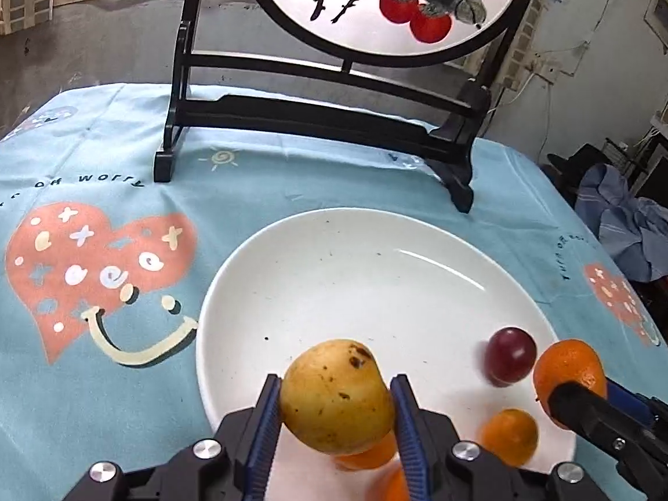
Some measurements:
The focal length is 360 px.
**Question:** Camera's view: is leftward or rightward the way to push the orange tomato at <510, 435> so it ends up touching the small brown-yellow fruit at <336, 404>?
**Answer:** leftward

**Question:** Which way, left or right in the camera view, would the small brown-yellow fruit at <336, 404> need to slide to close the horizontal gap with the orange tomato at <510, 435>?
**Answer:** right

